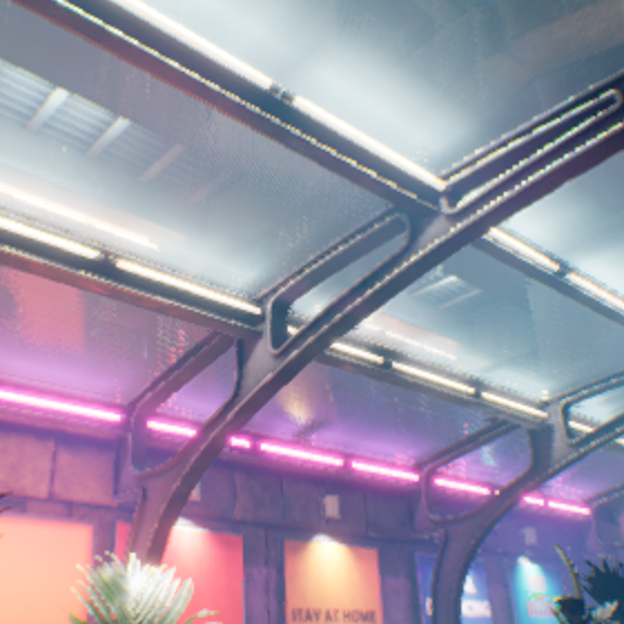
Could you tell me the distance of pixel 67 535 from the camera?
10.3 metres

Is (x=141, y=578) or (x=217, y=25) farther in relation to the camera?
(x=217, y=25)

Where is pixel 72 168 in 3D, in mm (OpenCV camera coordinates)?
(-6571, -3889, 18815)

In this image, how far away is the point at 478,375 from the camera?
31.1 metres

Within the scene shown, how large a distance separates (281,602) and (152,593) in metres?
8.11

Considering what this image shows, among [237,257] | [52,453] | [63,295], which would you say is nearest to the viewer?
[52,453]

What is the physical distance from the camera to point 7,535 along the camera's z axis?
9.66 metres

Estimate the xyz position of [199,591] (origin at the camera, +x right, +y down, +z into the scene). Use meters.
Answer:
(-1.93, 4.68, 11.74)

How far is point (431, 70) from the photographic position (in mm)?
16467

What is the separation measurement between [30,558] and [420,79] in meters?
12.9

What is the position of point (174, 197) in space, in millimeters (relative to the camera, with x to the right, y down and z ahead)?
(-4221, -3443, 21180)

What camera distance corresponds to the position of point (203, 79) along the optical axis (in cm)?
573

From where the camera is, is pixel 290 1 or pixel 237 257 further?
pixel 237 257

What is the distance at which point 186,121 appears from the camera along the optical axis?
54.0 ft

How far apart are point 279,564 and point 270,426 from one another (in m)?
2.66

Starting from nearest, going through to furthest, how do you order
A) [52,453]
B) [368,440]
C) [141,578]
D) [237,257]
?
[141,578] → [52,453] → [368,440] → [237,257]

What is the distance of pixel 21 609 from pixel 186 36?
805 cm

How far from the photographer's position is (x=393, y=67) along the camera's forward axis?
1781 cm

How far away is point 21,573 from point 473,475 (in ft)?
40.5

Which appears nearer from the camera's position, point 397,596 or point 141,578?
point 141,578

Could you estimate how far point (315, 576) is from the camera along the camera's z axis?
13672 mm

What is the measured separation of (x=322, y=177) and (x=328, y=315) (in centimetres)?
1056

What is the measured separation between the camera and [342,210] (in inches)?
740
